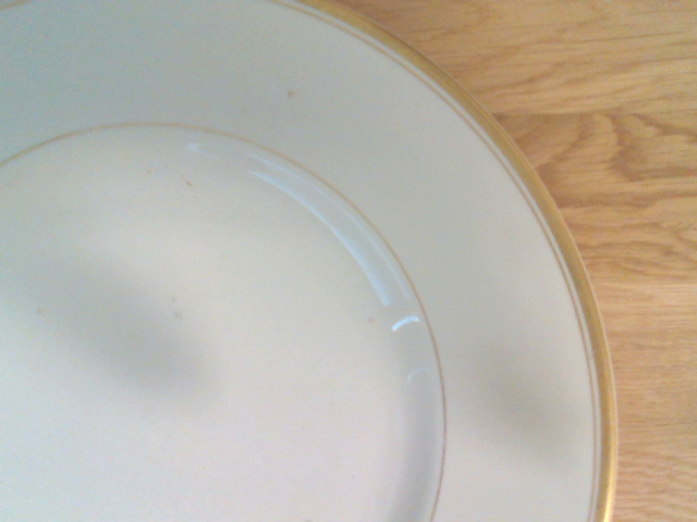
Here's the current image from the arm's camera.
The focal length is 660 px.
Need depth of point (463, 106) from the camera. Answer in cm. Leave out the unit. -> 19.3
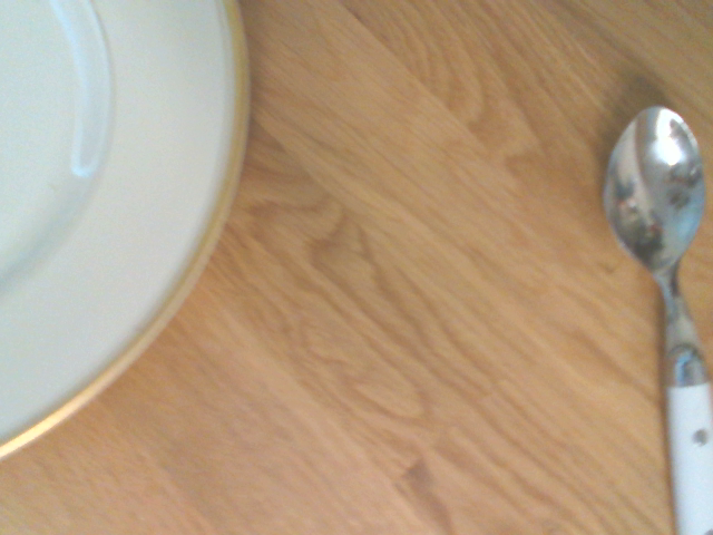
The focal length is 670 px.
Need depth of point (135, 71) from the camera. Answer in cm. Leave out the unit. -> 22.9
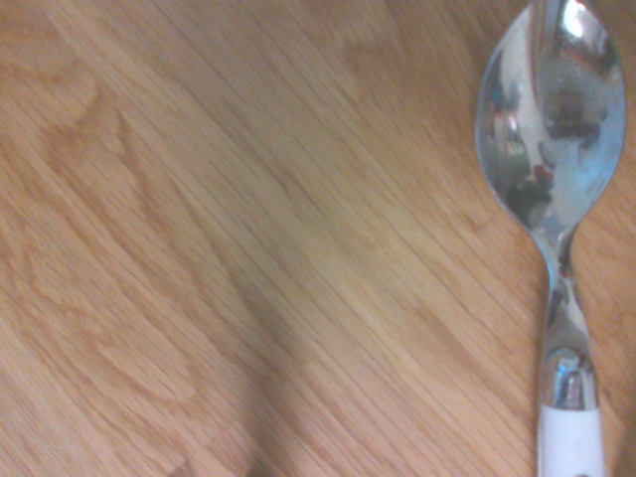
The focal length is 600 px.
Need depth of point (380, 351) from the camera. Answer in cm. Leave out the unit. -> 15.2
